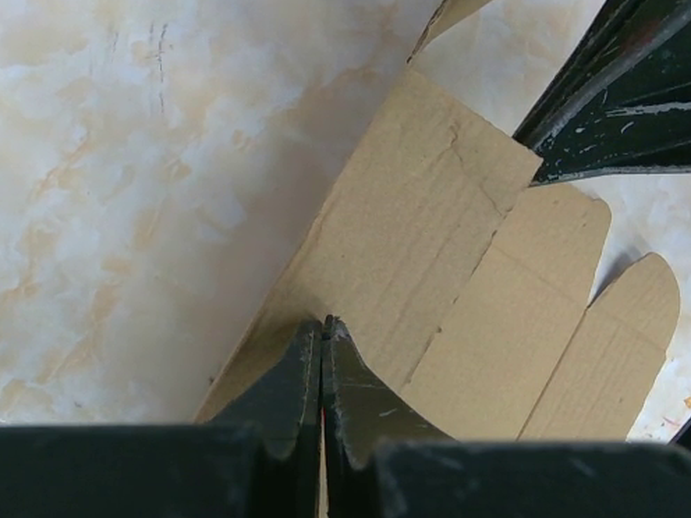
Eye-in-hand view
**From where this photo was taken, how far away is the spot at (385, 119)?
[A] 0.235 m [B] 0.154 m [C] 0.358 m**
B

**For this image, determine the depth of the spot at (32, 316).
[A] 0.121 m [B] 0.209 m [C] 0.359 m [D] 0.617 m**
B

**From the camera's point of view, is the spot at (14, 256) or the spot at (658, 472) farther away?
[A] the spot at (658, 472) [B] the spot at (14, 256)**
B

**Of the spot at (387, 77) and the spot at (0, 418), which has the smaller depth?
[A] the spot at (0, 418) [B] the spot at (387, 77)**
A

